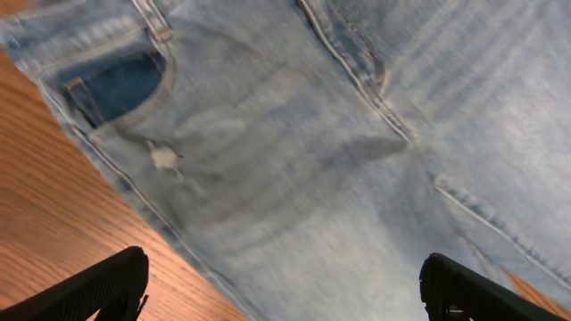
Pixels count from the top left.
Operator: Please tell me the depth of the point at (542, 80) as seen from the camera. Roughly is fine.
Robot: about 260 mm
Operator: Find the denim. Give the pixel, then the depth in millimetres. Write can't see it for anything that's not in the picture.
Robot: (294, 205), 257 mm
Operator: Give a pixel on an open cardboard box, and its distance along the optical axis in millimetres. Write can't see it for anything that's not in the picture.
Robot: can't see it
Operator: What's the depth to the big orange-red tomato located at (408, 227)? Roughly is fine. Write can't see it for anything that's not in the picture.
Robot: can't see it
